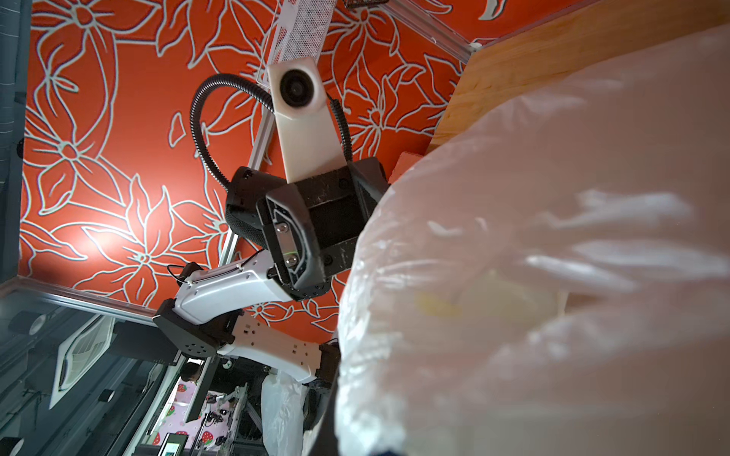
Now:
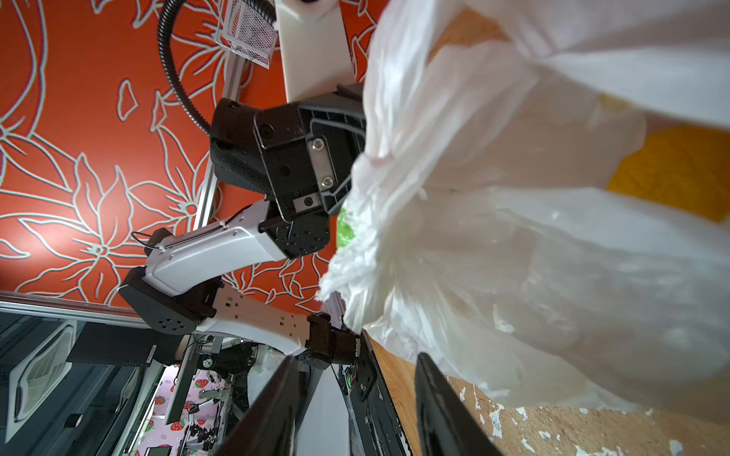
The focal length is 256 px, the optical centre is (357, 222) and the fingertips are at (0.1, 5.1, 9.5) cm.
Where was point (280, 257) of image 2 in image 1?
[286, 298]
